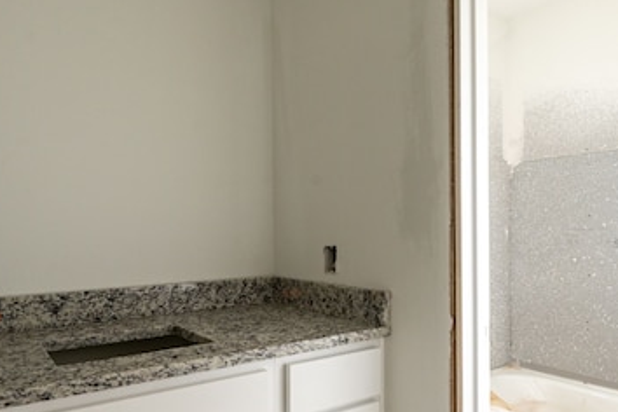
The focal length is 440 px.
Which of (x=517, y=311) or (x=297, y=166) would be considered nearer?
(x=297, y=166)

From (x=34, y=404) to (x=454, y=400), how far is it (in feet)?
3.39

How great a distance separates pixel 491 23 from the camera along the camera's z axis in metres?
3.00

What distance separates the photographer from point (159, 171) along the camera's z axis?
148 cm

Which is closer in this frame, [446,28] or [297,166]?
[446,28]

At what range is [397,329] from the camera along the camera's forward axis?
1.33m

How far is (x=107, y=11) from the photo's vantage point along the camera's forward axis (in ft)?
4.55

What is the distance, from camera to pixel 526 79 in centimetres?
296

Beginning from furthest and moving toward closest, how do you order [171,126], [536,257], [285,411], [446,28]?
[536,257] > [171,126] > [446,28] > [285,411]

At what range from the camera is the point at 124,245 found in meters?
1.38

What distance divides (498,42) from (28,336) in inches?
117

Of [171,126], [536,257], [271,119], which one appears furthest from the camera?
[536,257]

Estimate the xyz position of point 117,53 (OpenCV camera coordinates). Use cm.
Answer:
(-63, -50, 140)

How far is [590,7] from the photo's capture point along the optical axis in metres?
2.73

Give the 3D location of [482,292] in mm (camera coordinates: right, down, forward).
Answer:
(445, 238, 1282)

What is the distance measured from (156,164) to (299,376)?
841 mm

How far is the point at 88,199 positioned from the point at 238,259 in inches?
23.6

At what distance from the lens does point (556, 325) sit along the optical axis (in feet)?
8.99

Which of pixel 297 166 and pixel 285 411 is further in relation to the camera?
pixel 297 166

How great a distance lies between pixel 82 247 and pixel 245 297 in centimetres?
62

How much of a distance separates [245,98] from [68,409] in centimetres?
128

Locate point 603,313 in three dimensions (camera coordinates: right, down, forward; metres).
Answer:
(1.47, 0.57, 2.58)

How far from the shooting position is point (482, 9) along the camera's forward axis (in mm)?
1313
